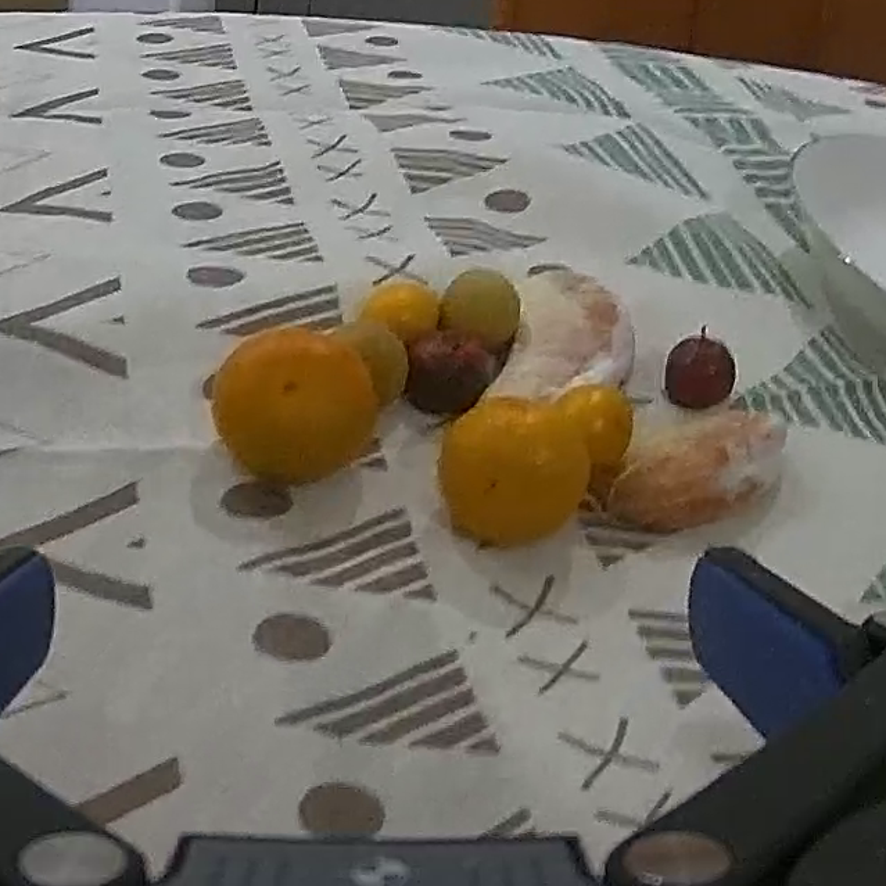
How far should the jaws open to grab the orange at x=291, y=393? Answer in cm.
4.3 cm

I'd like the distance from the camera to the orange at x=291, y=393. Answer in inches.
10.3 in

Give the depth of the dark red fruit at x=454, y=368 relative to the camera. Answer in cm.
30.7 cm

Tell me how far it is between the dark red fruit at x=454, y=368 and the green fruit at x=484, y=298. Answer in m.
0.035 m

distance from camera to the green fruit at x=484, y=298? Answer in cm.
33.3 cm

